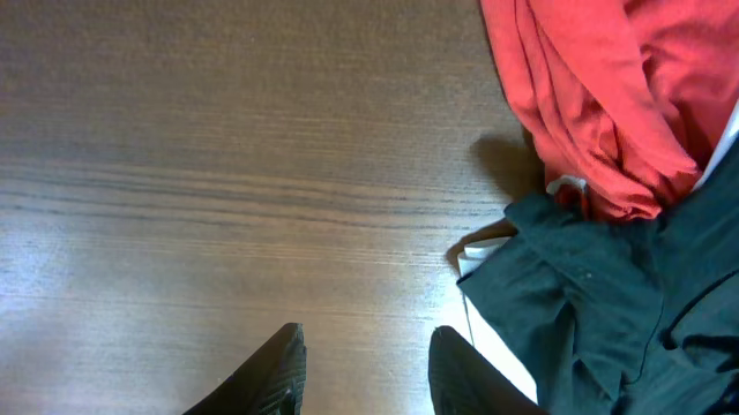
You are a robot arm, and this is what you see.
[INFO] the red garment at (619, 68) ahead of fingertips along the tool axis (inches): 5.2
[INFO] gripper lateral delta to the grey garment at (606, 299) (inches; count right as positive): 5.6
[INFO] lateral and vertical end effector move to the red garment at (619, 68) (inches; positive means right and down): (5.1, -2.2)
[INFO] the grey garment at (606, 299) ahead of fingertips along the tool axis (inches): 4.2
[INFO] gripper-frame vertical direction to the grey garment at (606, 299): down
